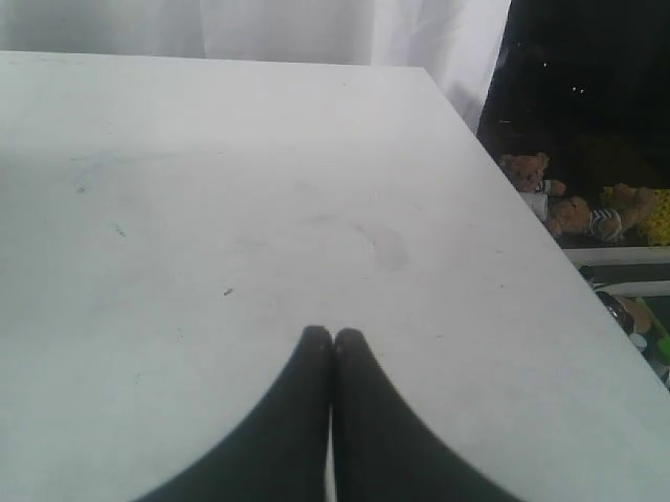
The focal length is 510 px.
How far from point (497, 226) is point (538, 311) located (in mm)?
95

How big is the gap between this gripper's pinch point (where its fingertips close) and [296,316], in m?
0.21

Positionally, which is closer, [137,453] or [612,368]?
[137,453]

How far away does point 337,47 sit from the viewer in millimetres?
769

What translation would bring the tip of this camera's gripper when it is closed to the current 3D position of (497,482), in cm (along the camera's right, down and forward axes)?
(8.5, 8.8, 13.7)

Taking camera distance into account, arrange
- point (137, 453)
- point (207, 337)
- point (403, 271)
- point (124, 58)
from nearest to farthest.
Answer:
point (137, 453) → point (207, 337) → point (403, 271) → point (124, 58)

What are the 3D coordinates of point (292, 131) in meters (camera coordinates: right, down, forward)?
(-0.035, -0.110, 0.533)

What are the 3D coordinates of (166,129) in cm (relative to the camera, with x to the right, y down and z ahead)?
(-15.7, -10.8, 51.7)

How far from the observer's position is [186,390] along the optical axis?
0.29 m

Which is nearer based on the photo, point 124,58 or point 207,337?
point 207,337

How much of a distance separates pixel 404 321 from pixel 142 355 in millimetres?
160

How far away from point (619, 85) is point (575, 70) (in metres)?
0.20

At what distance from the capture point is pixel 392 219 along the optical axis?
424 mm

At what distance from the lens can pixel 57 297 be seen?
0.34 meters

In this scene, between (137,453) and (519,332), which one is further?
(519,332)

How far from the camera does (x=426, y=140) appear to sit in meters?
0.54

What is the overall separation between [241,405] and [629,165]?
1.90 metres

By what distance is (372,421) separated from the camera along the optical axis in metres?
0.08

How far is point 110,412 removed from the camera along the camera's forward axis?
27.5 cm

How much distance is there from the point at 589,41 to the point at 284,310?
2.00m

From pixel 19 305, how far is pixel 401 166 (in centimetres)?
32.8

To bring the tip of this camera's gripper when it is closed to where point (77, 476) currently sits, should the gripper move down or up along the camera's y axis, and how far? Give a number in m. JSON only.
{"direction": "down", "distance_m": 0.080}

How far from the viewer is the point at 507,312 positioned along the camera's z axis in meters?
0.35

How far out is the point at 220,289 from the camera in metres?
0.35

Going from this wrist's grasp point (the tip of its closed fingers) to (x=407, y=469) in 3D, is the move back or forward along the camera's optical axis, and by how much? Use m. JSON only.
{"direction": "back", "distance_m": 0.052}

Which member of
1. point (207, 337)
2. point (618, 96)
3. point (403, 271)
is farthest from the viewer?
point (618, 96)

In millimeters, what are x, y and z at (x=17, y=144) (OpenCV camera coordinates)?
(-278, -85, 475)
